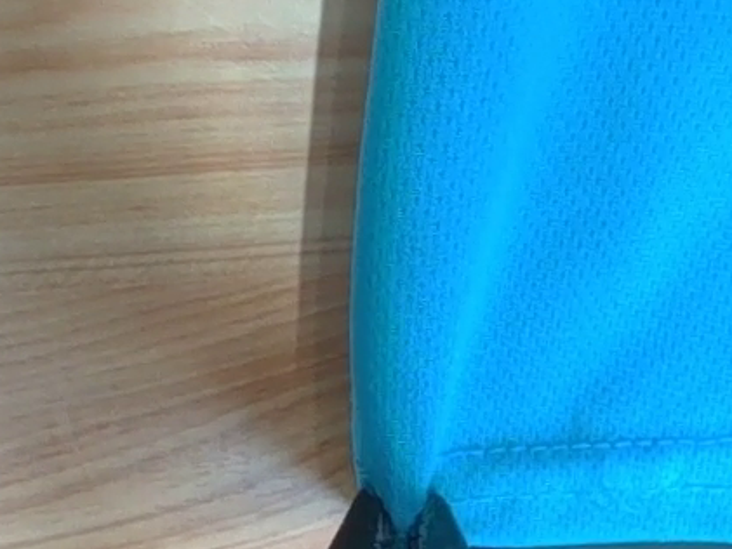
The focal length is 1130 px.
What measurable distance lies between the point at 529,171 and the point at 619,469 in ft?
0.162

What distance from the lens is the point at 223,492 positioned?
0.472ft

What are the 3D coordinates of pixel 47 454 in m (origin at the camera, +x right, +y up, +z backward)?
(-0.037, -0.021, -0.131)

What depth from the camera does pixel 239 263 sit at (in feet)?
0.404

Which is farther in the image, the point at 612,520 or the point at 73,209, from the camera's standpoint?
the point at 612,520

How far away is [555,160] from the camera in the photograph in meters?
0.125

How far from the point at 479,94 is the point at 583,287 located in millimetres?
32

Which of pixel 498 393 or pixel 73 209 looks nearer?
pixel 73 209

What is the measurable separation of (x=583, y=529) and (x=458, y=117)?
6.7 centimetres

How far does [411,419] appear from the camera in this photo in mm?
136

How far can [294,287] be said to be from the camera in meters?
0.127

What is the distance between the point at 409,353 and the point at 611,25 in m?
0.042

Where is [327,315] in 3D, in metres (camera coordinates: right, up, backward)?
(-0.004, -0.005, -0.131)

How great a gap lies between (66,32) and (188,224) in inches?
0.95

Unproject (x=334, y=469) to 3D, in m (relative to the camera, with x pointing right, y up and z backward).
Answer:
(-0.004, -0.026, -0.147)

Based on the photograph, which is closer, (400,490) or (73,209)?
(73,209)

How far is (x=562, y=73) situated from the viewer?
0.392 feet

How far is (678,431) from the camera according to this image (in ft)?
0.499

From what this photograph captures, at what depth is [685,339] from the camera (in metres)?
0.145

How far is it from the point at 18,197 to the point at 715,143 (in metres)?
0.076

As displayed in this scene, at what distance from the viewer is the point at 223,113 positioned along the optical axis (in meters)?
0.112
